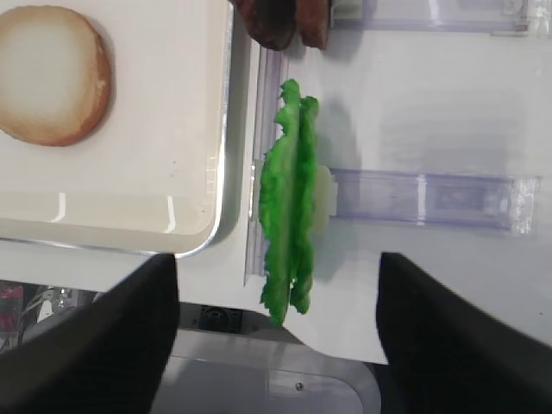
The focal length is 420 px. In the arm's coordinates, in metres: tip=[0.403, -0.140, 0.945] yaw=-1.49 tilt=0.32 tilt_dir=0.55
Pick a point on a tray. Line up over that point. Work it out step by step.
Tray: at (185, 234)
Going straight down, the gripper lands at: (297, 239)
Offset right in the picture ~ -0.090 m
Offset up in the picture ~ -0.021 m
Picture right, in the arm's axes = (cos(yaw), sin(yaw)) = (cos(-1.49), sin(-1.49)) = (0.081, -0.997)
Picture up, in the arm's axes = (-sin(yaw), cos(yaw)) = (0.997, 0.081)
Move = offset right * picture right + offset up * picture up = -0.090 * (0.081, -0.997) + (-0.021) * (0.997, 0.081) = (-0.028, 0.088) m
Goal = tip + move = (0.403, -0.140) + (-0.028, 0.088) = (0.375, -0.052) m
Length of the move = sqrt((-0.028)**2 + 0.088**2) = 0.092 m
Lined up before the move (within 0.02 m)? 0.092 >= 0.02, so no
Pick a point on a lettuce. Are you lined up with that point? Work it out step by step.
Lettuce: at (292, 208)
Going straight down, the gripper lands at: (297, 239)
Offset right in the picture ~ -0.003 m
Offset up in the picture ~ 0.013 m
Picture right, in the arm's axes = (cos(yaw), sin(yaw)) = (cos(-1.49), sin(-1.49)) = (0.081, -0.997)
Picture up, in the arm's axes = (-sin(yaw), cos(yaw)) = (0.997, 0.081)
Move = offset right * picture right + offset up * picture up = -0.003 * (0.081, -0.997) + 0.013 * (0.997, 0.081) = (0.013, 0.004) m
Goal = tip + move = (0.403, -0.140) + (0.013, 0.004) = (0.416, -0.136) m
Length of the move = sqrt(0.013**2 + 0.004**2) = 0.014 m
Lined up (within 0.02 m)? 0.014 < 0.02, so yes
